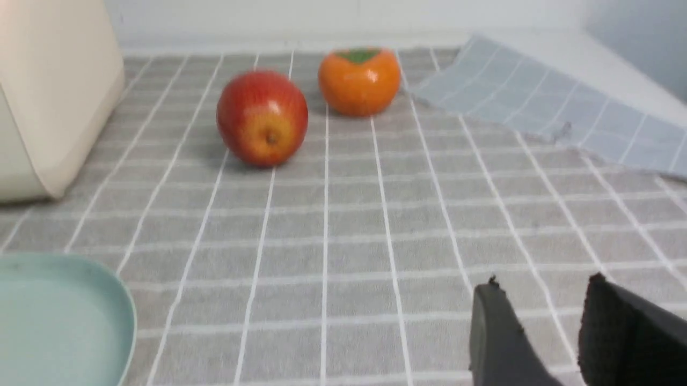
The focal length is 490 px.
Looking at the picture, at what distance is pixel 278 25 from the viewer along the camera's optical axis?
0.70m

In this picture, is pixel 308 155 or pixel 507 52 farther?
pixel 507 52

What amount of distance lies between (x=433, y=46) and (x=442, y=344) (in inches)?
21.05

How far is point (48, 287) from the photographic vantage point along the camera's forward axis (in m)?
0.33

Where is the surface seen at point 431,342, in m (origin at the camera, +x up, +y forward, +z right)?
(-0.084, 0.292, 0.047)

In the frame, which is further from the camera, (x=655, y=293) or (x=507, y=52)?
(x=507, y=52)

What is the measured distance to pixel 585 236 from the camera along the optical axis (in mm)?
366

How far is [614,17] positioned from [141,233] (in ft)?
2.32

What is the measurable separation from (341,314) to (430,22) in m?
0.54

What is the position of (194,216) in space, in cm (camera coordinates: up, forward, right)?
(-1.2, 39.7, -13.0)

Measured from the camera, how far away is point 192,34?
70.4 centimetres

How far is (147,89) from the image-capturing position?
0.61m

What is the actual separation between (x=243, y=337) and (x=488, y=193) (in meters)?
0.23

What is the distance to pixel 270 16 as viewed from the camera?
0.70 metres

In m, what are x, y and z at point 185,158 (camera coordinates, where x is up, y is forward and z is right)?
(0.041, 0.471, -0.162)

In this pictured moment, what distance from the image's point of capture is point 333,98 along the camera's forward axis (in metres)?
0.51

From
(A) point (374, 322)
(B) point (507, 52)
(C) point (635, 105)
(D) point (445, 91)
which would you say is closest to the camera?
(A) point (374, 322)

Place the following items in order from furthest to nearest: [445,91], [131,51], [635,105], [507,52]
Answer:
[131,51] → [507,52] → [445,91] → [635,105]

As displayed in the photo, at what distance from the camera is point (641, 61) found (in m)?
0.75

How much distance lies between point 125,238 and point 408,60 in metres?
0.45

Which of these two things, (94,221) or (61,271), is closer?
(61,271)

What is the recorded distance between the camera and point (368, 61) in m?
0.50

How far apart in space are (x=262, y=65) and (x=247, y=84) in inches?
10.94
